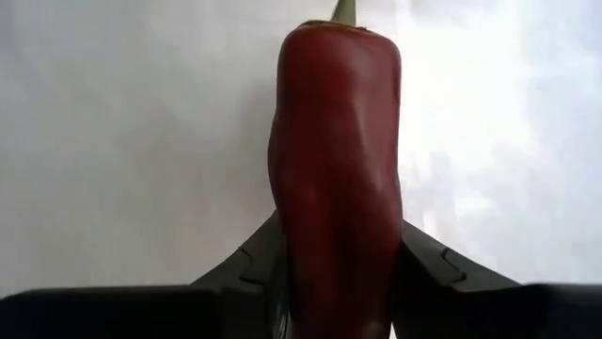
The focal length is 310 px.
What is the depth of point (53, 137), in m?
0.140
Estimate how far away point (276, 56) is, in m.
0.140
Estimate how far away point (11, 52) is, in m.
0.135
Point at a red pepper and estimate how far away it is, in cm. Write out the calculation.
Pixel: (333, 140)
Endpoints: (270, 181), (397, 179)
Size in pixels = sqrt((397 - 270)**2 + (181 - 179)**2) = 127 px
Real size ~ 3.0 cm
Distance = focal length * real size / size in pixels = 310 * 3.0 / 127 = 7.3 cm
